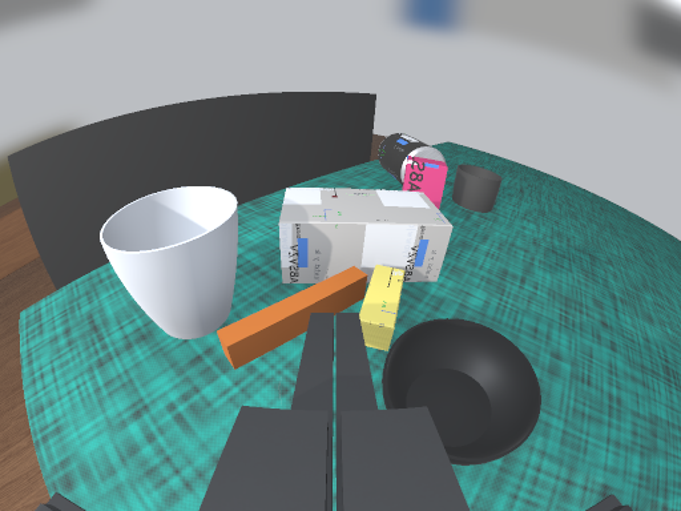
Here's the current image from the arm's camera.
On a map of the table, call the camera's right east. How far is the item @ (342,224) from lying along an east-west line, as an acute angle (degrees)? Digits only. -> 5
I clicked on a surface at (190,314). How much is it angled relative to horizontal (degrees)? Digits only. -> 76
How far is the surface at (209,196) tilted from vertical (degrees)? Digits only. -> 4
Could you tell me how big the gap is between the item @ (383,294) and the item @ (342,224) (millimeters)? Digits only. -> 5
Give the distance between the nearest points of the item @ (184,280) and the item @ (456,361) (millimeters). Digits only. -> 99
